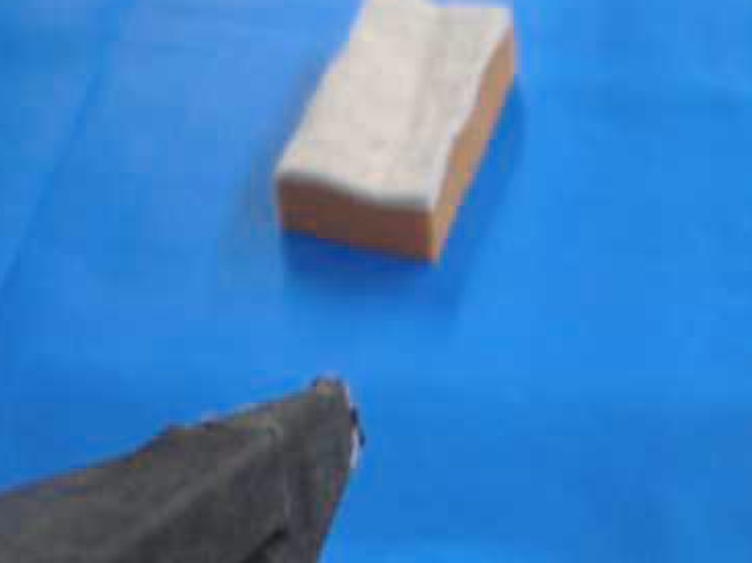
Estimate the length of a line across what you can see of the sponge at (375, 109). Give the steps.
Actual span ≈ 6.0 cm
Opposite edges: (318, 85), (481, 154)
Span in the image = sqrt((481 - 318)^2 + (154 - 85)^2) = 177 px
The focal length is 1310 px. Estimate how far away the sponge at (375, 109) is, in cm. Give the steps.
Distance = focal length * actual span / span in the image = 1310 * 6.0 / 177 = 44.4 cm
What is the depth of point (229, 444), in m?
0.132
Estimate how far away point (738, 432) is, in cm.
40.0
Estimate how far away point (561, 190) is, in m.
0.465
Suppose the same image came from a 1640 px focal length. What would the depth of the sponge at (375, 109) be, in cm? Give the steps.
Distance = focal length * actual span / span in the image = 1640 * 6.0 / 177 = 55.6 cm
